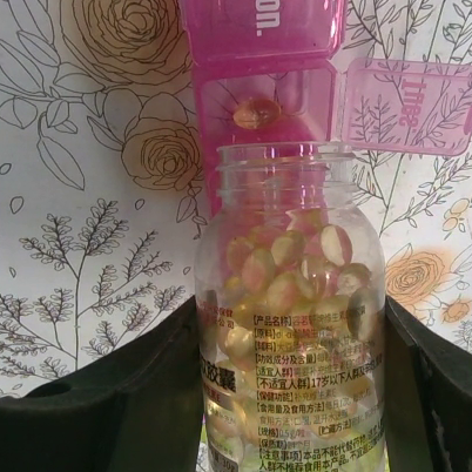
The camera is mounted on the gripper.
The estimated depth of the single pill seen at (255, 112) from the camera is 12.3 centimetres.
